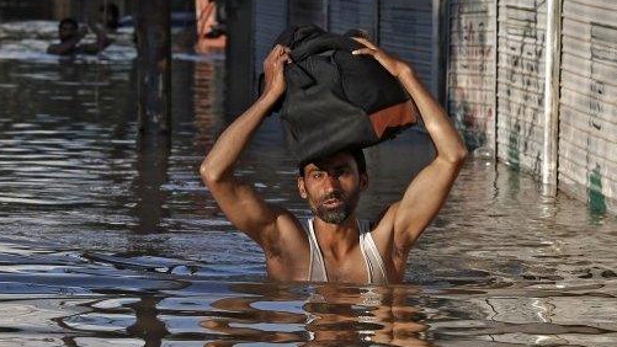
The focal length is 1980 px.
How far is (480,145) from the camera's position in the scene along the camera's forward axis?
17.5 meters

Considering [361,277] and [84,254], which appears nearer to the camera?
[361,277]

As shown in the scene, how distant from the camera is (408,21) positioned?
20.3m

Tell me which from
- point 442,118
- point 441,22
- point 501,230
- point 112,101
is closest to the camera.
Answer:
point 442,118

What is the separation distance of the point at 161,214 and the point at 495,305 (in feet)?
14.6

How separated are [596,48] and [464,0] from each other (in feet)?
16.2

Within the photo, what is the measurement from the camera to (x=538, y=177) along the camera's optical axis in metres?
15.0

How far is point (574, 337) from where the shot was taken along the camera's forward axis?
7.66 metres

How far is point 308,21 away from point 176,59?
7.72 metres

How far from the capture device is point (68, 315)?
806 centimetres

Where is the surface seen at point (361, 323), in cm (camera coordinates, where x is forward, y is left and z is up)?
(779, -21, -59)

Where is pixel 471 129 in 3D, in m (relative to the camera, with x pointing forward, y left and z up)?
(18.01, -1.48, 0.40)

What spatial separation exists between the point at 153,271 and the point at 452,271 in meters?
1.53

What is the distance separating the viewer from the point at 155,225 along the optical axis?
11988 millimetres

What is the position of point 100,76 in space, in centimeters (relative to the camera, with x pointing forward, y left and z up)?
(2761, 289, 134)

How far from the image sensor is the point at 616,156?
1267 cm

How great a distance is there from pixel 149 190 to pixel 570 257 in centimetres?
432

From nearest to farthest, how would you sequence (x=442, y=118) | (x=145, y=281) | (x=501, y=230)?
(x=442, y=118)
(x=145, y=281)
(x=501, y=230)

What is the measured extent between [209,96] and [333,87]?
55.8ft

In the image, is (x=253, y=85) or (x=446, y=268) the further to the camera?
(x=253, y=85)

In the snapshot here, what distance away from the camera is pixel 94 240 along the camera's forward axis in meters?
11.1

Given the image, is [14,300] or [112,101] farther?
[112,101]

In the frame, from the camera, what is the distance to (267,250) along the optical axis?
27.3 feet
